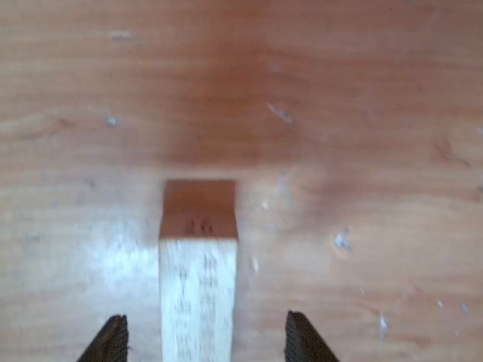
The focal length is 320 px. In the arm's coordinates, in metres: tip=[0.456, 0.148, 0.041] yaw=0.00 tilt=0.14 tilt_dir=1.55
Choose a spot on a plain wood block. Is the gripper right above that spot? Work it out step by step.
Plain wood block: pixel (195, 317)
Going straight down, the gripper lands at: (211, 310)
Offset right in the image ≈ -0.005 m
Offset up in the image ≈ -0.003 m
Image right, in the arm's axes = (cos(yaw), sin(yaw)) = (cos(0.00), sin(0.00)) = (1.000, 0.000)
Image up, in the arm's axes = (-sin(yaw), cos(yaw)) = (0.000, 1.000)
Move = offset right · image right + offset up · image up = -0.005 · (1.000, 0.000) + (-0.003) · (0.000, 1.000) = (-0.005, -0.003) m
New position = tip + move = (0.456, 0.148) + (-0.005, -0.003) = (0.451, 0.145) m
Distance to move = √((-0.005)² + (-0.003)²) = 0.006 m
Lined up (within 0.02 m)? 0.006 < 0.02, so yes
